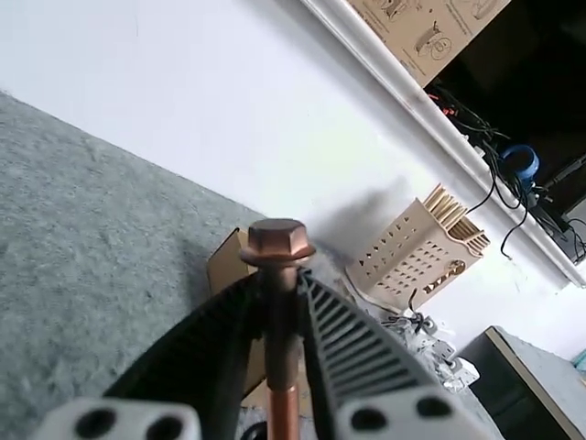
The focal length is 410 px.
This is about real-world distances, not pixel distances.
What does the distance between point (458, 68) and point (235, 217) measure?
536 mm

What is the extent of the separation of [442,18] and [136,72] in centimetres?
39.3

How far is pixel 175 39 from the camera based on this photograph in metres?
0.405

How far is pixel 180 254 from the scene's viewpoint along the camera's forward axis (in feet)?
1.237

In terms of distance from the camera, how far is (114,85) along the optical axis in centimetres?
41.2

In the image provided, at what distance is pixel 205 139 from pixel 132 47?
0.406 feet

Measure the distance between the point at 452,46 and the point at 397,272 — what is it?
0.324 metres

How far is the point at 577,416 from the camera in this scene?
39.46 inches

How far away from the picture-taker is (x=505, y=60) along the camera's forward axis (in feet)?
2.660

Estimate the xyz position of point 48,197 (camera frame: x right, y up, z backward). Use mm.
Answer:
(-187, 17, -317)

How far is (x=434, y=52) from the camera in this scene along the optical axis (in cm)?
56.9

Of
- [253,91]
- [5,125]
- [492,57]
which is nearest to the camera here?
[5,125]

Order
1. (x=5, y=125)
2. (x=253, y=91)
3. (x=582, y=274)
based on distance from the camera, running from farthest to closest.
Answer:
(x=582, y=274) → (x=253, y=91) → (x=5, y=125)

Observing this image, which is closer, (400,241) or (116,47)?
(116,47)

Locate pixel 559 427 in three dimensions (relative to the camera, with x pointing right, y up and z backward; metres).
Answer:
(0.637, -0.495, -0.979)

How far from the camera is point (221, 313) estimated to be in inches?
4.37

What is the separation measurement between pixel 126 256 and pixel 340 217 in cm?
38.4

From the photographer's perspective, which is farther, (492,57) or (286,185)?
(492,57)

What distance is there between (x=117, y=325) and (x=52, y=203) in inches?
4.62

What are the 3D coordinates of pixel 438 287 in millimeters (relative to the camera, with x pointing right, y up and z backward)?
(230, -107, -657)

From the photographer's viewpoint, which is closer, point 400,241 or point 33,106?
point 33,106

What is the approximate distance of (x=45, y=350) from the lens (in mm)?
223

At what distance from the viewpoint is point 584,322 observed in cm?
125.9
